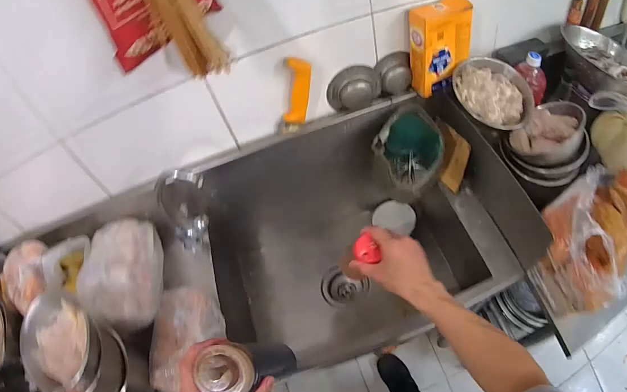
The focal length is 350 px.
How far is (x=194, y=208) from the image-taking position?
708mm

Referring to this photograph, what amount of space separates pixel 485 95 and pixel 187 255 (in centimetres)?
67.9

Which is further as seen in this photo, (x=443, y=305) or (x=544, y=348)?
(x=544, y=348)

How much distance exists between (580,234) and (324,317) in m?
0.59

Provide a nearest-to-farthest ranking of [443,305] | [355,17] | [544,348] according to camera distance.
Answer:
[443,305]
[355,17]
[544,348]

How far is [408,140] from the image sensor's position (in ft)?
2.11

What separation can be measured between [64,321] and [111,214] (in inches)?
11.51

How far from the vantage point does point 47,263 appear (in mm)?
543

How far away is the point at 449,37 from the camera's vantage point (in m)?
0.55

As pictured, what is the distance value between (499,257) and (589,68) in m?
0.44

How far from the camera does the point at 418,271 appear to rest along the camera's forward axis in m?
0.48

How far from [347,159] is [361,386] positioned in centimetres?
96.7

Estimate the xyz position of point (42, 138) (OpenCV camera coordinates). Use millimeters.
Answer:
(-490, -92, 486)

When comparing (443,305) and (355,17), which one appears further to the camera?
(355,17)

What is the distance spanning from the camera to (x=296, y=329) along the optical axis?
0.80 m

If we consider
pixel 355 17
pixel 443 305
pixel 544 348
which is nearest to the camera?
pixel 443 305

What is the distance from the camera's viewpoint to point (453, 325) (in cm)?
41.8

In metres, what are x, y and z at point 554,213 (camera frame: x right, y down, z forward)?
(0.411, 0.039, 0.493)

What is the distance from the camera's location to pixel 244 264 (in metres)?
0.91

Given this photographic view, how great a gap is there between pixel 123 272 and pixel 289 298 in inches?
16.51

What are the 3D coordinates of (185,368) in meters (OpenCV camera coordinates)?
(-0.131, 0.183, 0.317)

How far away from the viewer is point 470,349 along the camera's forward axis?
15.55 inches
